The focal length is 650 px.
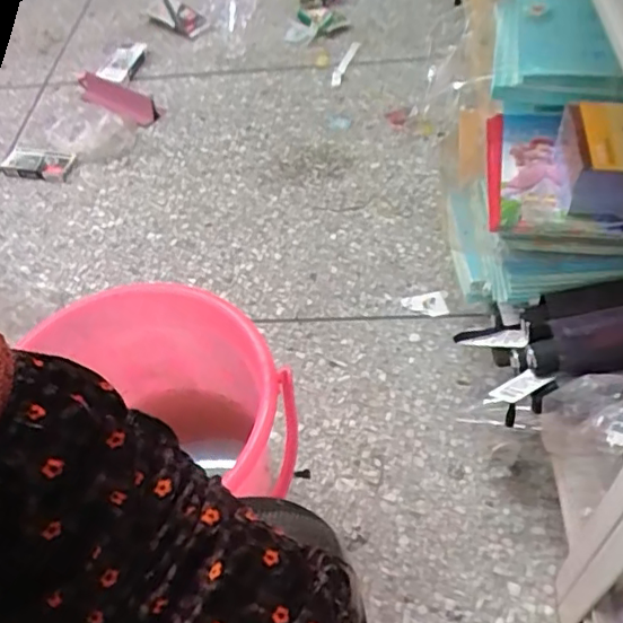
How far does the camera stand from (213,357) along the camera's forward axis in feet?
2.701

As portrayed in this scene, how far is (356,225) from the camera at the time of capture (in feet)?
4.098

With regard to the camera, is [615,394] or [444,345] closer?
[615,394]

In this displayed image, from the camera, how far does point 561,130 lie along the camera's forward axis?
2.609 feet

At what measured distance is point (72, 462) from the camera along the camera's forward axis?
271 mm

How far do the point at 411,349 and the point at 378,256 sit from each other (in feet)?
0.680

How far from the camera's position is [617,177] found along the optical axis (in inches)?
27.59

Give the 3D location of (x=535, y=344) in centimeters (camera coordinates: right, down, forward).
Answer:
(26.6, 4.0, 77.5)

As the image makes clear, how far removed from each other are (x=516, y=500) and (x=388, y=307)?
381 mm

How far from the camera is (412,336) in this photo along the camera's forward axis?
3.548 feet

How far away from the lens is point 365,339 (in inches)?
42.73

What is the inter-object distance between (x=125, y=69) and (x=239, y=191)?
1.686 feet

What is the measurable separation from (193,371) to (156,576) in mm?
564

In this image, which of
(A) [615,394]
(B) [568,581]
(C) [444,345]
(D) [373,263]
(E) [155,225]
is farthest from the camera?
(E) [155,225]

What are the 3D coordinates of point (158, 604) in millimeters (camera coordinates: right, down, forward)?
(-71, 136, 303)

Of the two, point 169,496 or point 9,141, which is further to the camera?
point 9,141

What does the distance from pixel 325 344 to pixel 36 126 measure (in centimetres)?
93.9

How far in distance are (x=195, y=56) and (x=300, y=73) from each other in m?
0.290

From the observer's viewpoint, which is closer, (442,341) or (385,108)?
(442,341)

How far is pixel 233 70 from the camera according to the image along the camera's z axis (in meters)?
1.639

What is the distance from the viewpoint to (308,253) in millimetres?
1219

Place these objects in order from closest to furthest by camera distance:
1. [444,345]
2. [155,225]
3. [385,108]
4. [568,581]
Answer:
[568,581]
[444,345]
[155,225]
[385,108]

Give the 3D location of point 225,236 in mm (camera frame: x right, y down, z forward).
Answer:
(-167, -145, 1262)
